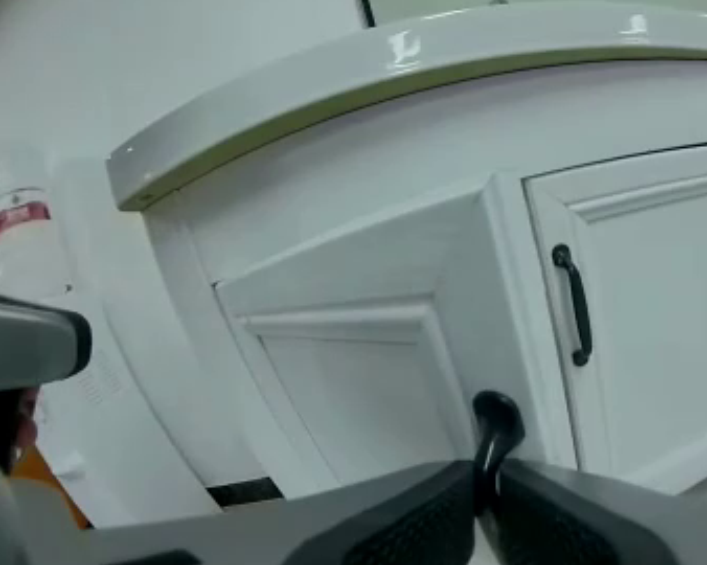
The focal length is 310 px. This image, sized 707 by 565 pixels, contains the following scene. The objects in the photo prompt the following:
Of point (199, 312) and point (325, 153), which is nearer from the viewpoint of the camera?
point (325, 153)

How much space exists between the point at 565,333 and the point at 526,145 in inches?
6.84

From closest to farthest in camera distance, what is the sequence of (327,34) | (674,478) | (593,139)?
(593,139) < (674,478) < (327,34)

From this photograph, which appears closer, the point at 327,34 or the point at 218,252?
the point at 218,252

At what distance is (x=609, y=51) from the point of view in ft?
0.58

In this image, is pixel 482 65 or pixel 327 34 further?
pixel 327 34

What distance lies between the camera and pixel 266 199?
0.905ft

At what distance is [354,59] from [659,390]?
0.44 meters

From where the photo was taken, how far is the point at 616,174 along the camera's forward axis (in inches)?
8.05

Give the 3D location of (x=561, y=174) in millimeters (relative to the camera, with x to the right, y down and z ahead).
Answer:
(163, -95, 218)

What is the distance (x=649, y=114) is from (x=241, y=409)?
0.48m

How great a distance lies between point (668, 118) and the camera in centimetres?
18.0

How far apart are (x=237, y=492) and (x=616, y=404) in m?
1.20

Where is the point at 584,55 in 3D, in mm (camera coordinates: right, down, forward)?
(170, -200, 188)

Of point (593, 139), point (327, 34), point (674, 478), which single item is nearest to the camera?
point (593, 139)

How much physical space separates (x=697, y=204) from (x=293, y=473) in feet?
1.68

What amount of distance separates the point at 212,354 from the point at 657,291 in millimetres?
442

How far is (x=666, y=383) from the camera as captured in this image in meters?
0.22

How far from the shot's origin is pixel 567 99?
20.5 cm

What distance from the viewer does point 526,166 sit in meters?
0.22

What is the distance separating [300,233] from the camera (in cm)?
27.4

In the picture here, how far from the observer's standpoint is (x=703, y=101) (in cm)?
16.4

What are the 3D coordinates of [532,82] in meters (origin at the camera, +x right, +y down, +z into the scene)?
(0.130, -0.170, 0.210)
